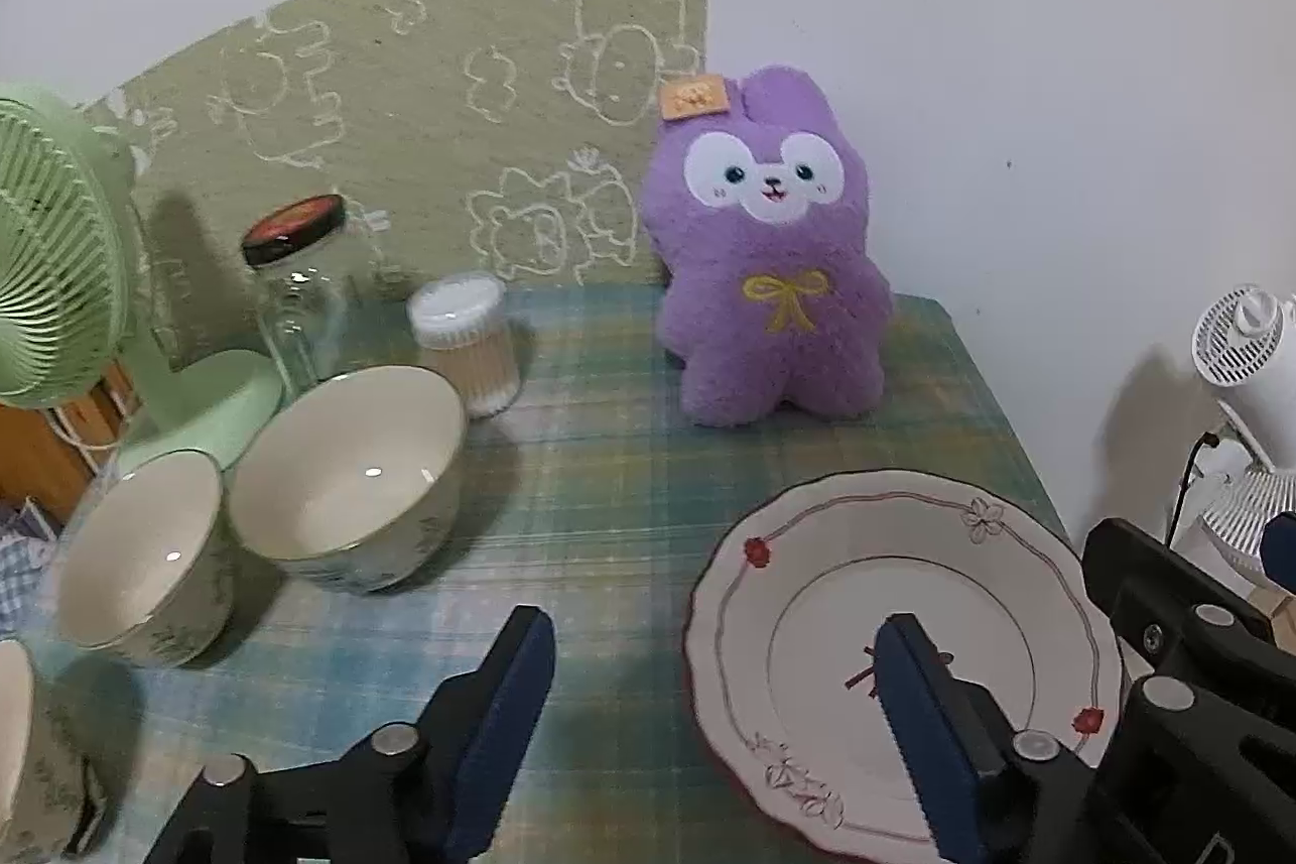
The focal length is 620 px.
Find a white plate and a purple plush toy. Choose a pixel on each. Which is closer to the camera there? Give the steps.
White plate: pixel (795, 592), depth ≈ 25.9 cm
Purple plush toy: pixel (779, 305), depth ≈ 31.6 cm
Comparison: 25.9 < 31.6
Answer: white plate
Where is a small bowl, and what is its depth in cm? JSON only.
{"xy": [348, 487], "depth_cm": 28.1}
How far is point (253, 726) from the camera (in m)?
0.210
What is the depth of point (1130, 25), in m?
0.300
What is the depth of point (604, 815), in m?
0.199
